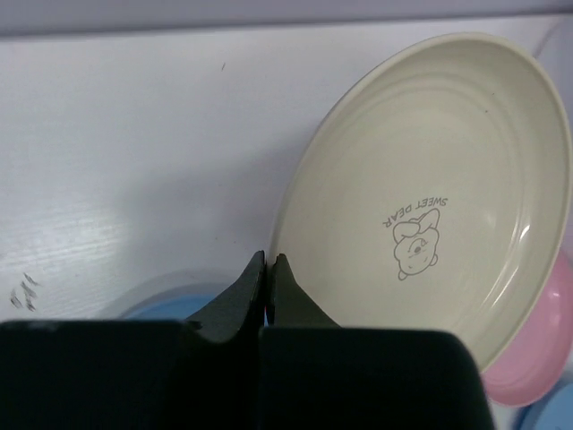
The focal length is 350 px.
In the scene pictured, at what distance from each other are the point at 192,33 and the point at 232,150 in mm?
106

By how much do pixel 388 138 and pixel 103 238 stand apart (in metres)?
0.221

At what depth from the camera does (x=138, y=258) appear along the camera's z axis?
0.277 m

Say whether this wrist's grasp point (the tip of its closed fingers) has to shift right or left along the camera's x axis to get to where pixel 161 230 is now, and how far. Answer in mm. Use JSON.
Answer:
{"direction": "left", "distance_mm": 94}

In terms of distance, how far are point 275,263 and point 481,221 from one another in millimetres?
147

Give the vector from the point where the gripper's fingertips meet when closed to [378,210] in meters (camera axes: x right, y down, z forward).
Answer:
(0.053, -0.021, 0.030)

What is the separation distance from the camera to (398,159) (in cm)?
17.6

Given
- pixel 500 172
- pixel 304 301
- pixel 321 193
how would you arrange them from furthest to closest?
pixel 500 172 > pixel 321 193 > pixel 304 301

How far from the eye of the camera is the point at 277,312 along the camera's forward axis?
85 mm

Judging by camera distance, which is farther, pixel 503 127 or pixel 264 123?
pixel 264 123

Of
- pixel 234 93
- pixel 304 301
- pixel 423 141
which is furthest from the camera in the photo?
pixel 234 93

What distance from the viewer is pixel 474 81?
169 mm

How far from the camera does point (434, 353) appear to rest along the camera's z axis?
0.032 meters

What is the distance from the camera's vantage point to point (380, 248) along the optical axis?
0.186m

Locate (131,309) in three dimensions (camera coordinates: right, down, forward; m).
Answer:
(-0.121, 0.072, 0.273)

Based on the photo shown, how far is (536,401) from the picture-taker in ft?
1.470

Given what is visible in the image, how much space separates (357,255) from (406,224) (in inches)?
1.38

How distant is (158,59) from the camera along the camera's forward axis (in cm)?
28.7

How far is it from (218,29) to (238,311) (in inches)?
11.66

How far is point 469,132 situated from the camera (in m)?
0.186

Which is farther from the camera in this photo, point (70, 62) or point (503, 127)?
point (70, 62)

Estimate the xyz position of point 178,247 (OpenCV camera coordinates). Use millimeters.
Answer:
(-88, 25, 289)

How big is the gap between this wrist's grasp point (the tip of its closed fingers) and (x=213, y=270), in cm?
16.2

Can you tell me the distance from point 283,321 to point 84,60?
28.2cm

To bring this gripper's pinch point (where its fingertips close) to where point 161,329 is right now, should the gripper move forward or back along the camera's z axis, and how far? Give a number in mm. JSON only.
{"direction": "back", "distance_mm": 116}

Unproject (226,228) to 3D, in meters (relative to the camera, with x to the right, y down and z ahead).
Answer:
(-0.051, 0.010, 0.305)

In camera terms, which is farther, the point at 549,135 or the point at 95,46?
the point at 95,46
